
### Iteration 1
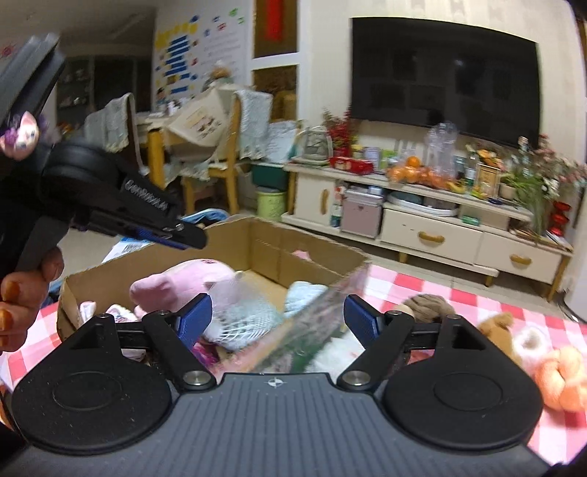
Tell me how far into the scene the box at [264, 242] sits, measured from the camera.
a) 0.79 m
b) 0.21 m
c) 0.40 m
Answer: c
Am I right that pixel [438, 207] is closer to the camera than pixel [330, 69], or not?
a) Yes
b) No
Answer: a
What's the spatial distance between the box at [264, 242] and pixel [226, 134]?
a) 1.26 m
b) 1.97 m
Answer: a
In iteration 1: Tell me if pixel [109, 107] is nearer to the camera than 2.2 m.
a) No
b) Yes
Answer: b

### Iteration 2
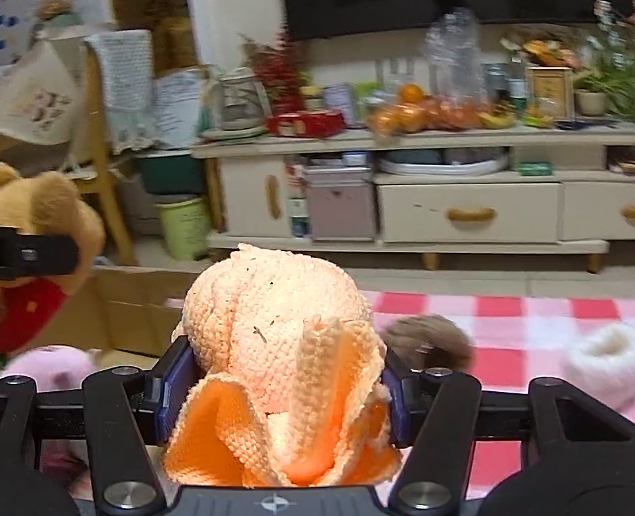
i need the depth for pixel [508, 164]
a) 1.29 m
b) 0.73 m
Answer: a
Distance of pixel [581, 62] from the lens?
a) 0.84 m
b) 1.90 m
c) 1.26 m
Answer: c
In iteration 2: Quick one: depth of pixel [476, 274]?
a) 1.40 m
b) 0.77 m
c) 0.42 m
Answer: a
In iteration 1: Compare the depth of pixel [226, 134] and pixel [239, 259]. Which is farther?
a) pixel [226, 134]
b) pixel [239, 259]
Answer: a
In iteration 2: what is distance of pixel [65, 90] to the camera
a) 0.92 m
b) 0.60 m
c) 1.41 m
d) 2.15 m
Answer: c
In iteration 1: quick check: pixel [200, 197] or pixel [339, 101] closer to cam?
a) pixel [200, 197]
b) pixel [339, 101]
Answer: b
